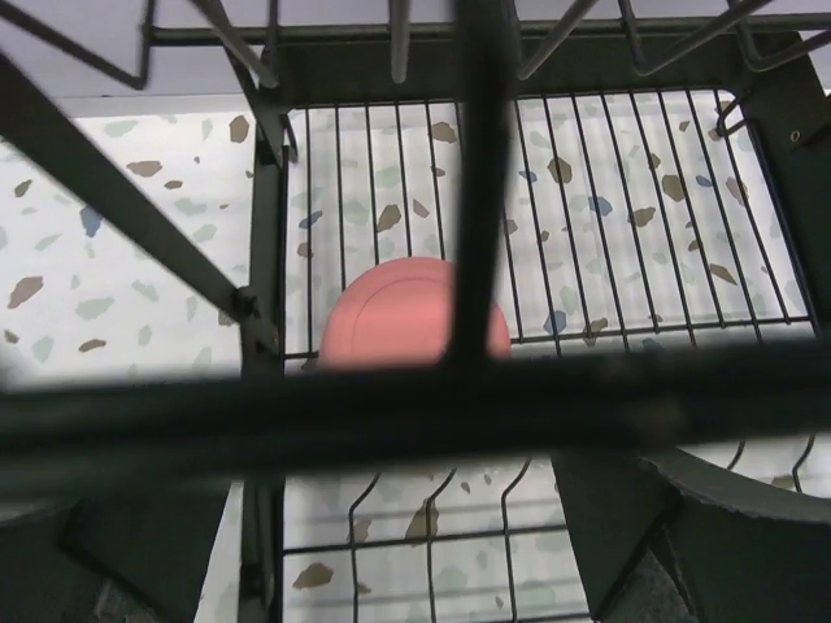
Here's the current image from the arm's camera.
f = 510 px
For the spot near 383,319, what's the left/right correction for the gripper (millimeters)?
left 3

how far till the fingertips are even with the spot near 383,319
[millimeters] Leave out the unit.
14

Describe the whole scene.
A dark wire rack stands over a white surface speckled with brown, green and blue chips. A round pink item, perhaps a plate, sits among the wires near the middle. Blurry dark bars cross the foreground, and dark gripper-like parts show at the bottom corners.

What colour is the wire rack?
The wire rack is black.

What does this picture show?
It shows a view down through a dark wire rack with a round pink item in it, over a speckled white surface.

